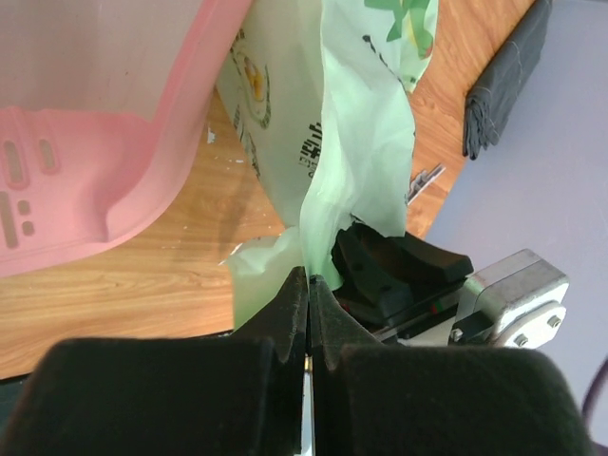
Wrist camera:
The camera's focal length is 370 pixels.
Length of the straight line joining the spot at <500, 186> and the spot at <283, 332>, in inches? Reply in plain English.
The distance is about 32.5 inches.
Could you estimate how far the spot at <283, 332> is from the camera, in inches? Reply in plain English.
Its depth is about 3.3 inches.
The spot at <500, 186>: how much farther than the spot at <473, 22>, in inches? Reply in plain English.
By about 10.3 inches.
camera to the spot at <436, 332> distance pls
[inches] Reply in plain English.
The camera is 8.2 inches from the spot at <436, 332>.
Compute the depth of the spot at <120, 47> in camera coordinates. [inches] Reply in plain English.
About 9.2 inches.
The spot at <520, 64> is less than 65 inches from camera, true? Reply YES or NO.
YES.
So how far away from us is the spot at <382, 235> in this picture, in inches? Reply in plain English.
Estimated at 10.2 inches.
